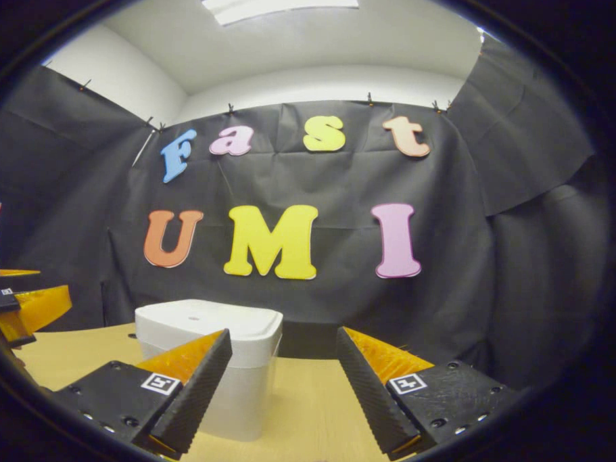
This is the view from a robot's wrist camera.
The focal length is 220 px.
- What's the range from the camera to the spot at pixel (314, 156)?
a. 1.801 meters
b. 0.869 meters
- b. 0.869 meters
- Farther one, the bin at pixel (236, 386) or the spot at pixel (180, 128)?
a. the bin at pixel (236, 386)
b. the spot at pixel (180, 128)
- b. the spot at pixel (180, 128)
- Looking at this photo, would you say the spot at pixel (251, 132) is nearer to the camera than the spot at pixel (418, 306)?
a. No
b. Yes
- a. No
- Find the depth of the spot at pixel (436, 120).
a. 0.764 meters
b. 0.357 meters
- a. 0.764 meters
